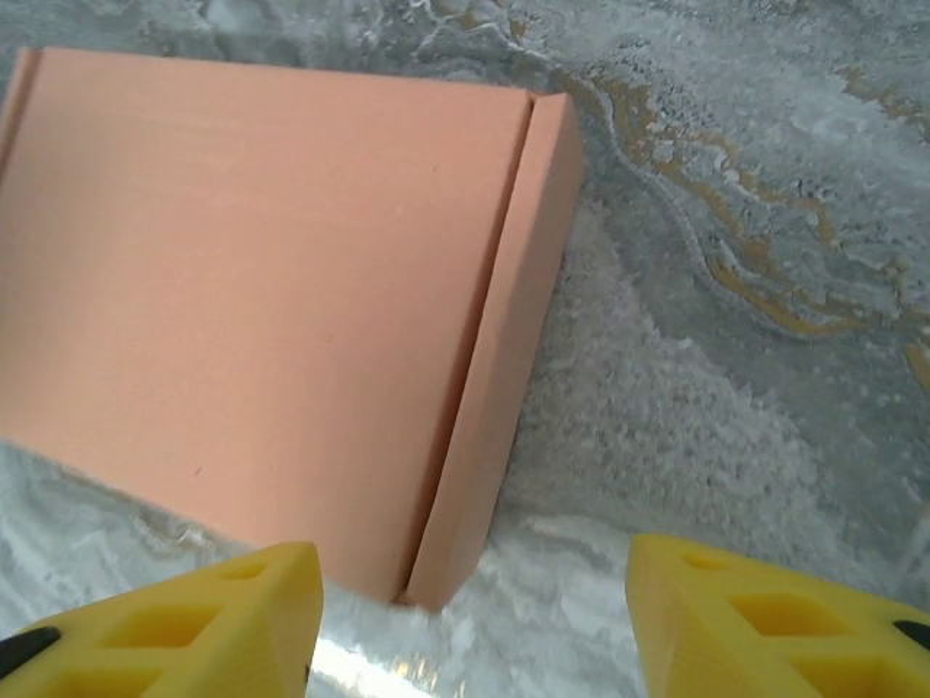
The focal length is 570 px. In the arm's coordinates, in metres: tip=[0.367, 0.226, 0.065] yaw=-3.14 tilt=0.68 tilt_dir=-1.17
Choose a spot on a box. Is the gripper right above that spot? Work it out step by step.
Box: at (279, 275)
Going straight down, the gripper lands at: (533, 526)
Error right in the image ≈ -0.043 m
Error up in the image ≈ 0.056 m
Image right, in the arm's axes = (cos(yaw), sin(yaw)) = (cos(-3.14), sin(-3.14)) = (-1.000, -0.002)
Image up, in the arm's axes = (-sin(yaw), cos(yaw)) = (0.002, -1.000)
Move = error right × image right + error up × image up = -0.043 × (-1.000, -0.002) + 0.056 × (0.002, -1.000) = (0.043, -0.056) m
Goal = tip + move = (0.367, 0.226) + (0.043, -0.056) = (0.410, 0.170) m
Distance to move = √(0.043² + (-0.056)²) = 0.071 m
Lined up (within 0.02 m)? 0.071 ≥ 0.02, so no
